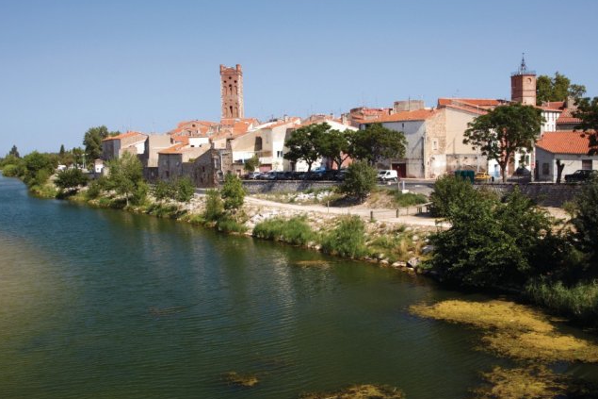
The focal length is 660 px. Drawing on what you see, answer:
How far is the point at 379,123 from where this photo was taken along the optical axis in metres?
59.8

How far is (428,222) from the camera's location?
36669 mm

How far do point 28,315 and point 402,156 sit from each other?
131 feet

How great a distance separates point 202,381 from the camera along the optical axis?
1713cm

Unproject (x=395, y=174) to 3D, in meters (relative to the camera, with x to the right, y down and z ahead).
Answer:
(7.92, -2.08, 55.31)

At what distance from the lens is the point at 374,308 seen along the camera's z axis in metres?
24.3

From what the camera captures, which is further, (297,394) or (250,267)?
(250,267)

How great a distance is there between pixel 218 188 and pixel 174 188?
4.31m

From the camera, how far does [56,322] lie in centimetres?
2252

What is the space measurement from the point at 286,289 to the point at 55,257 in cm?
1511

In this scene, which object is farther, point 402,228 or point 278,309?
point 402,228

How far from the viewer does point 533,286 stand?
24290 mm

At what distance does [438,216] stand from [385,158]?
21387 millimetres

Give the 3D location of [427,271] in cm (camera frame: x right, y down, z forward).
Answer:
(570, 321, 2969)

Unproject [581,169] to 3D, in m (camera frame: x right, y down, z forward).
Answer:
(19.67, -2.07, 47.52)

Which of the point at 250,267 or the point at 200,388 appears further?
the point at 250,267

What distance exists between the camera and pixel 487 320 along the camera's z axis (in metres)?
22.4

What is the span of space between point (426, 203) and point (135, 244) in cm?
1859

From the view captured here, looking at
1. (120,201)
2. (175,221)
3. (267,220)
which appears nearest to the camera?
(267,220)

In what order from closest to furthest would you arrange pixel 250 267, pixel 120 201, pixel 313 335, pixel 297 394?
pixel 297 394 < pixel 313 335 < pixel 250 267 < pixel 120 201

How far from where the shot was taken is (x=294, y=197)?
52091 millimetres

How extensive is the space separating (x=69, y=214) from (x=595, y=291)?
4847 centimetres

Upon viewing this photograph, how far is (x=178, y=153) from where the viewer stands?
70.8 meters
